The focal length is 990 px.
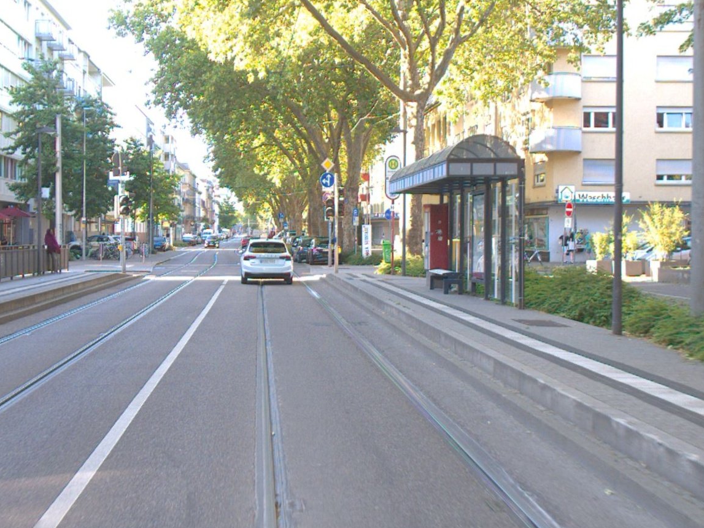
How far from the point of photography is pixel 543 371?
9014 mm

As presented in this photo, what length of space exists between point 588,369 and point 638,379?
529 mm

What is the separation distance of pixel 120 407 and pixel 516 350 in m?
4.16

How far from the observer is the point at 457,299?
19.7 m

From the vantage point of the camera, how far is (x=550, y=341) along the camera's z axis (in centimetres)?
1161

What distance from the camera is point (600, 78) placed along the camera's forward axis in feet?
182

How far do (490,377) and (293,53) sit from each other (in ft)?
126

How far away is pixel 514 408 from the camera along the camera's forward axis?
8699mm

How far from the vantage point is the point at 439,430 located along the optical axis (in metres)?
8.06

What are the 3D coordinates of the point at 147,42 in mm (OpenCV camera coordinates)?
(-10877, -11274, 51963)

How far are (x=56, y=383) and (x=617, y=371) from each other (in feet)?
18.5

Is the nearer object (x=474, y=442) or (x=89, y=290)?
(x=474, y=442)

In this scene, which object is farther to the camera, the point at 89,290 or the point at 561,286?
the point at 89,290

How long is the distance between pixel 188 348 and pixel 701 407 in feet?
25.5

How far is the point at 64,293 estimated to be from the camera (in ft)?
77.0

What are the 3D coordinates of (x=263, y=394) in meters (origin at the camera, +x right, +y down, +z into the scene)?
(-0.88, 1.23, 9.80)

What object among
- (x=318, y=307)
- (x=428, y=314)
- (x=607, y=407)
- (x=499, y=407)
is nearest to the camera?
(x=607, y=407)

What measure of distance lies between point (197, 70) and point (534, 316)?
3718cm

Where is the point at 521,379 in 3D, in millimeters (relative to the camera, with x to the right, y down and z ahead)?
(1565, 1015, 9380)

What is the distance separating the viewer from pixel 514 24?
129ft

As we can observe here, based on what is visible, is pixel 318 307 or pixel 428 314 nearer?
pixel 428 314

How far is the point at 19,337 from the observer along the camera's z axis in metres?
15.0

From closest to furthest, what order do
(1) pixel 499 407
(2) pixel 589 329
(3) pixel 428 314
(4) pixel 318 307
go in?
(1) pixel 499 407 < (2) pixel 589 329 < (3) pixel 428 314 < (4) pixel 318 307
